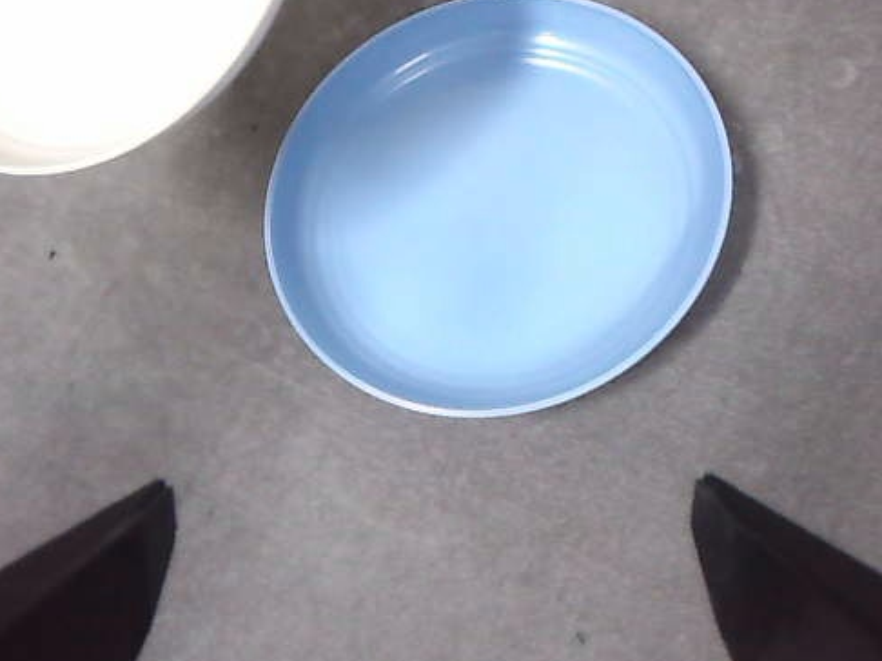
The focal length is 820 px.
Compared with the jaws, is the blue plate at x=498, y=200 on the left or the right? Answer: right
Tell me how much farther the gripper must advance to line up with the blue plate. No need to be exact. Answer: 25cm
